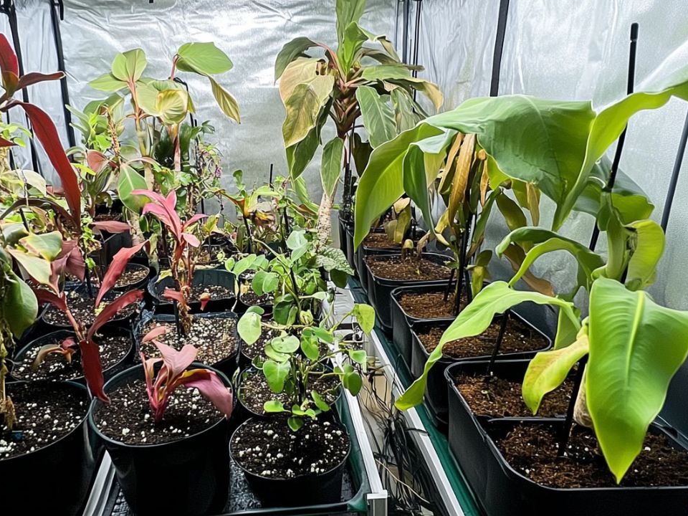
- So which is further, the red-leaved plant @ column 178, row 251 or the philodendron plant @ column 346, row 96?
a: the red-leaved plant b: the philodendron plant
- b: the philodendron plant
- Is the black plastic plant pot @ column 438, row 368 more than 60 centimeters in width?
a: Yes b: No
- b: No
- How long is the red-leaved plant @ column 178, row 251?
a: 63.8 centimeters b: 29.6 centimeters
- b: 29.6 centimeters
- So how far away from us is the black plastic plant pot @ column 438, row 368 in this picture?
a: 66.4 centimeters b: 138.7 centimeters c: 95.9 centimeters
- c: 95.9 centimeters
